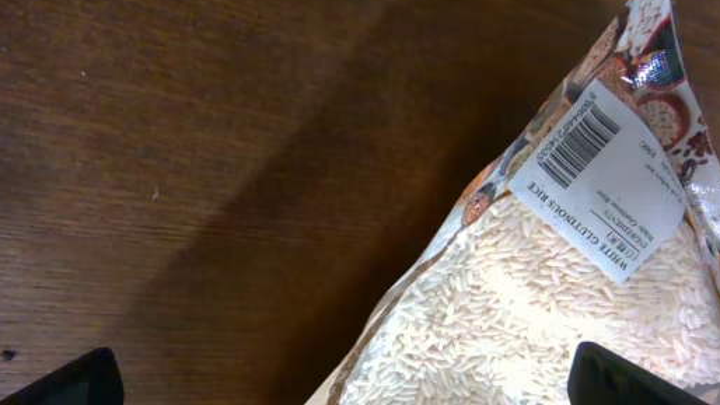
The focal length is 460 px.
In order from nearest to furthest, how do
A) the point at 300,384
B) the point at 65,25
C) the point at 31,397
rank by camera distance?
the point at 31,397, the point at 65,25, the point at 300,384

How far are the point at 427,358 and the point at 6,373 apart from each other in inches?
4.80

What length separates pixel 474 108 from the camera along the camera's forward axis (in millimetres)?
143

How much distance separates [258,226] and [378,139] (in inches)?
1.74

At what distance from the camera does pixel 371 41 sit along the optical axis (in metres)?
0.128

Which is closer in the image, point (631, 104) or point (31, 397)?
point (31, 397)

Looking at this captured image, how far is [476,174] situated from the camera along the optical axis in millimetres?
150

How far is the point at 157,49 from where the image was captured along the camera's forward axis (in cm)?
11.3

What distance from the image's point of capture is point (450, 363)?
13.9 centimetres

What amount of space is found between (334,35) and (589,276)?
0.104 m

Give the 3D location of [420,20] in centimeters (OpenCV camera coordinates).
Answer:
(1.7, -5.2, 13.0)

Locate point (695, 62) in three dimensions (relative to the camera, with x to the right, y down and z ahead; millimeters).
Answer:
(117, -49, 161)

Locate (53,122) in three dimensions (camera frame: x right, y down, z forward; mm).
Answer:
(-77, -20, 111)

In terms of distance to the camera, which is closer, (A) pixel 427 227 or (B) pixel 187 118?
(B) pixel 187 118

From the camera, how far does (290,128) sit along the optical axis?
128 mm

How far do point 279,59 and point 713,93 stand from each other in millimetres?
157

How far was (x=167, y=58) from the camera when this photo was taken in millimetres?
115

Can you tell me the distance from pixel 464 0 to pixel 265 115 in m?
0.066

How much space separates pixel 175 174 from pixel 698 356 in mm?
175

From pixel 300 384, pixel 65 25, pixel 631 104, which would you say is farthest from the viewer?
pixel 300 384

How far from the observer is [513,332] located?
14.1cm

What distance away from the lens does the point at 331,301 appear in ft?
0.485
